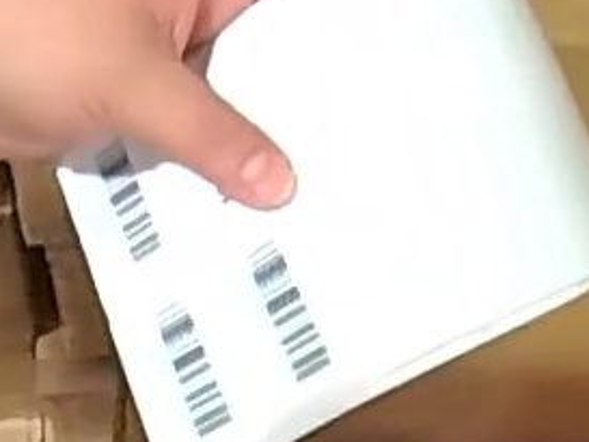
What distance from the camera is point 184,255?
1.121 ft

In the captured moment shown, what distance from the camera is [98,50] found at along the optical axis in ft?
1.042

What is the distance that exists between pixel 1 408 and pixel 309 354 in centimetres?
80.5

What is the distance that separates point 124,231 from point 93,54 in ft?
0.189

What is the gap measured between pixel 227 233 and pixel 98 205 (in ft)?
0.146

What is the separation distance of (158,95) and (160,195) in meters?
0.041

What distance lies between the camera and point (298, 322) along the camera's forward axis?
1.053 feet

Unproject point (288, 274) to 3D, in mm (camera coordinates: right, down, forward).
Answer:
(-2, 14, 326)

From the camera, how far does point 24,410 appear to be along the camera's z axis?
1088 millimetres

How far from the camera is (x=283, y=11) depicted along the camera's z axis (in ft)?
1.114

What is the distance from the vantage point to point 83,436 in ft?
3.644

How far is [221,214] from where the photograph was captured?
13.35 inches

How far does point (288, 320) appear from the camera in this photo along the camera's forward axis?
322 millimetres

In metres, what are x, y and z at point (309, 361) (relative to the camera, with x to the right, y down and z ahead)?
(0.004, 0.035, 0.318)

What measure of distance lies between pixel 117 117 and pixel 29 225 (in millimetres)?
400

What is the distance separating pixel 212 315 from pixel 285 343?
25 mm

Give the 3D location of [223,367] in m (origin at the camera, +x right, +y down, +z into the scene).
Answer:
(-0.019, 0.038, 0.331)

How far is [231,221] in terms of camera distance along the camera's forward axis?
33.6cm
